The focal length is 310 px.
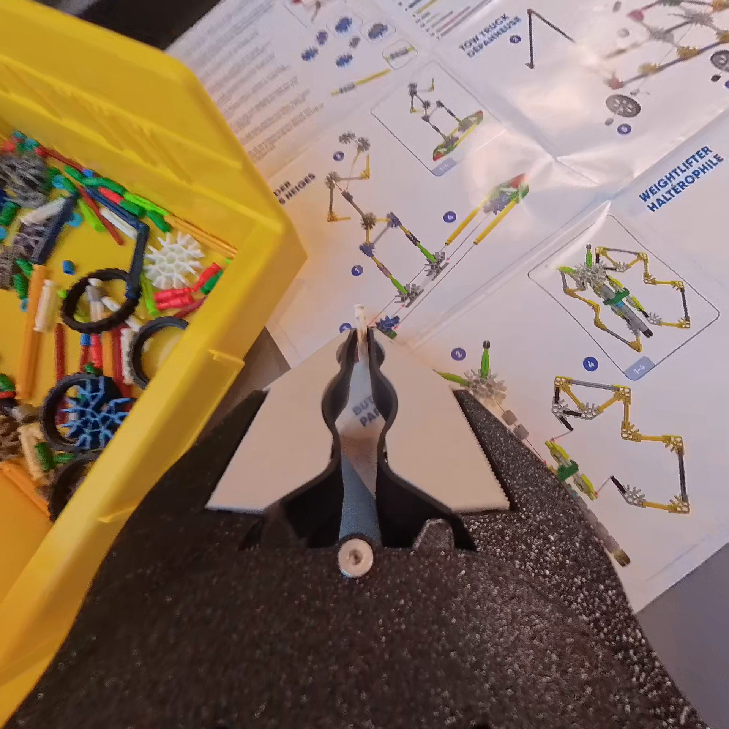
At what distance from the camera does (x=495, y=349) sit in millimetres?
156

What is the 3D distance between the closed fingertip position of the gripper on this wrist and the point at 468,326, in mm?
55

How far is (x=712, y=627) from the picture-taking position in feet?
0.400

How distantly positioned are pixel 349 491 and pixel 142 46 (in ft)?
0.575

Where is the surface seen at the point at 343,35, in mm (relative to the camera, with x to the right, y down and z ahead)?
(-14, -221, 205)

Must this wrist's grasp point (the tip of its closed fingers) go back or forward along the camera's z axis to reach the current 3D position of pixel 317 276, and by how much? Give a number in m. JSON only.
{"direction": "forward", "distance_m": 0.025}

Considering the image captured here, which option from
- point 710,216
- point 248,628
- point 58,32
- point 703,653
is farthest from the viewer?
point 710,216

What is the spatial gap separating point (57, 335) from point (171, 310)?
0.074 m

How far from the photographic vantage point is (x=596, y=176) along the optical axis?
165mm

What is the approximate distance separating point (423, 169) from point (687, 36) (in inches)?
6.38

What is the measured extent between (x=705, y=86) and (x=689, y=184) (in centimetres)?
6.0

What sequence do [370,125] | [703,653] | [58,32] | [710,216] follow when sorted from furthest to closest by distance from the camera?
[370,125] > [710,216] > [703,653] > [58,32]

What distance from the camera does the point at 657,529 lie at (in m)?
0.131

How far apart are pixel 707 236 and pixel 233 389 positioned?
0.256 m

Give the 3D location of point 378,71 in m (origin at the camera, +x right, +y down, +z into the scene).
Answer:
(0.009, -0.189, 0.197)

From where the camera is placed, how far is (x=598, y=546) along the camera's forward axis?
0.058 metres

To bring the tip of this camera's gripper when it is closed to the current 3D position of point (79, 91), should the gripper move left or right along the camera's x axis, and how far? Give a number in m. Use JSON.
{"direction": "left", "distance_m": 0.113}

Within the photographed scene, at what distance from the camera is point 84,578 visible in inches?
4.89

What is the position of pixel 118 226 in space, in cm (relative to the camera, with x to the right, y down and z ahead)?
(-16.0, -9.0, 19.8)

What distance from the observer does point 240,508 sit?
0.209 ft

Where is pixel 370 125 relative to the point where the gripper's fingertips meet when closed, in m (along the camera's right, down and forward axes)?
(0.003, -0.134, 0.038)

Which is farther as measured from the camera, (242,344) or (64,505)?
(64,505)

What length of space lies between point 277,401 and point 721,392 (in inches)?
7.54

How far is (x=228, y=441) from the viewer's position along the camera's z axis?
0.079 m

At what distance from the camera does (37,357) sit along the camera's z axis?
0.629 ft

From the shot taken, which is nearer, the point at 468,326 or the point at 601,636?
the point at 601,636

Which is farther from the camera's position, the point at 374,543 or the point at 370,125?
the point at 370,125
